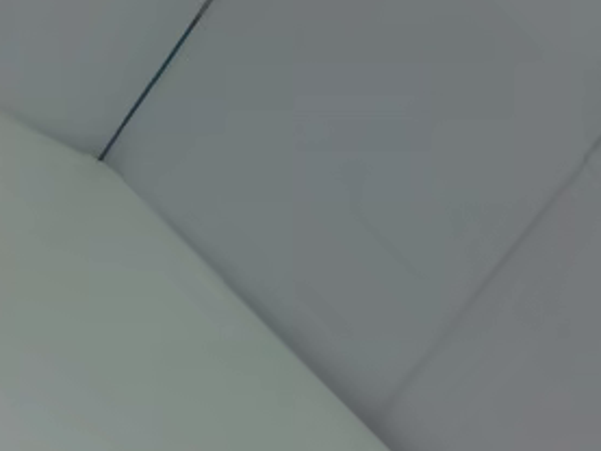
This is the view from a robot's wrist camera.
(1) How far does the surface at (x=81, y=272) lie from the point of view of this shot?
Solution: 843 millimeters
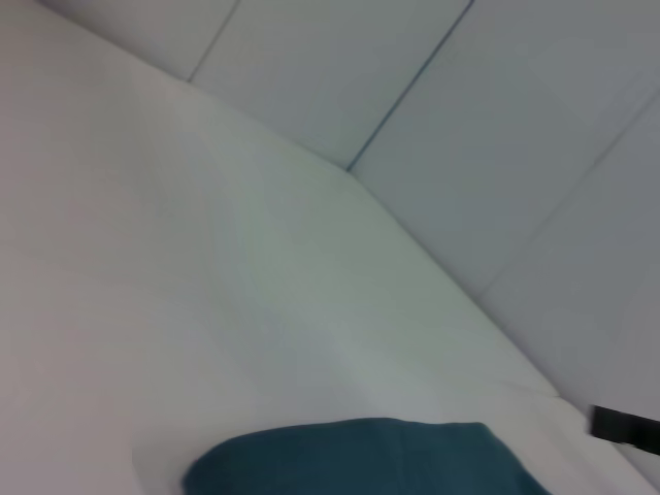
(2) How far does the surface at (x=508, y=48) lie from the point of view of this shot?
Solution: 1071 millimeters
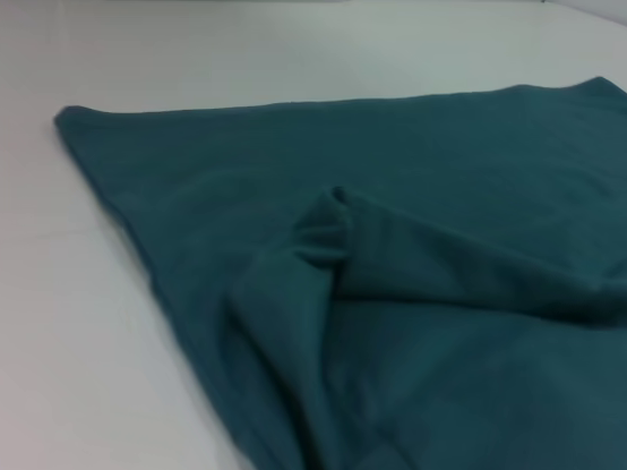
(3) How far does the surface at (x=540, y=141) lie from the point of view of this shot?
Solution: 560 millimeters
